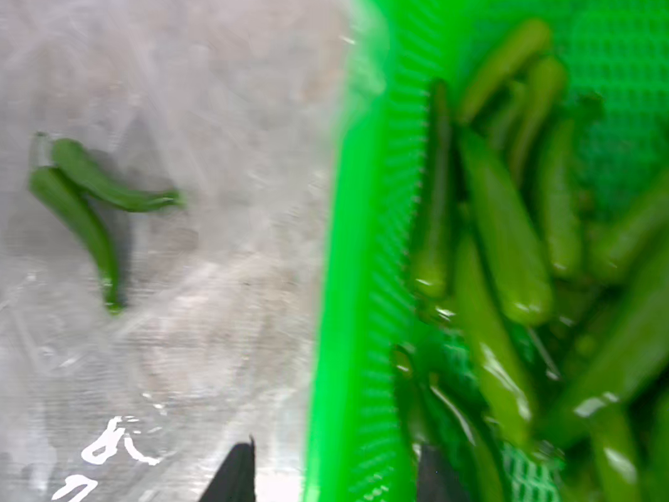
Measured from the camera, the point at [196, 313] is 284mm away.
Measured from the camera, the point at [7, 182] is 321mm away.
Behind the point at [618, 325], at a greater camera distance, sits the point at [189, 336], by 138mm.
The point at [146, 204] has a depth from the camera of 278mm.
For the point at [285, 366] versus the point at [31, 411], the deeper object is the point at [31, 411].
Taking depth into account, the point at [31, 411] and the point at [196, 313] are 147mm apart.
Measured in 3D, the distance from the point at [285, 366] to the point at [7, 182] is 248mm.
